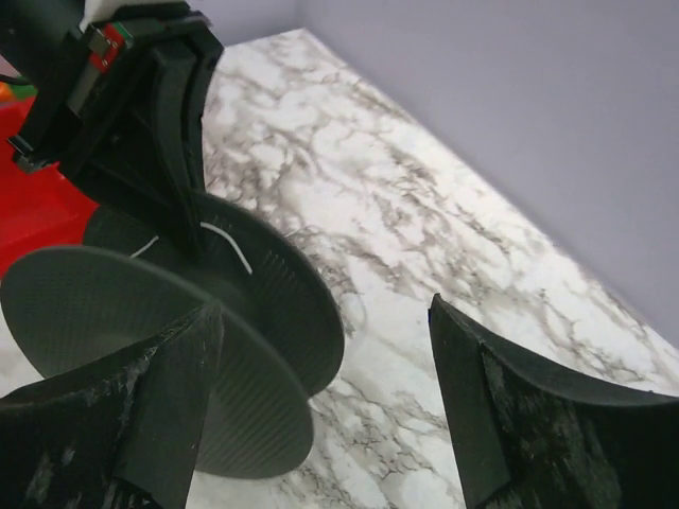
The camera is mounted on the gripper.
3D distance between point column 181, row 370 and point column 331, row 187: 49 centimeters
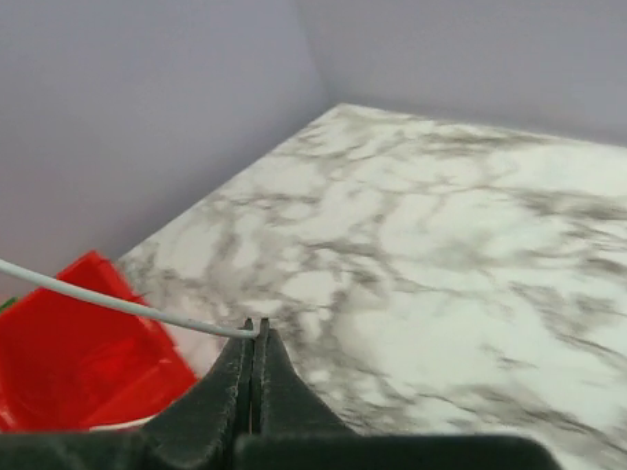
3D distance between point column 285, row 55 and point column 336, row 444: 73 centimeters
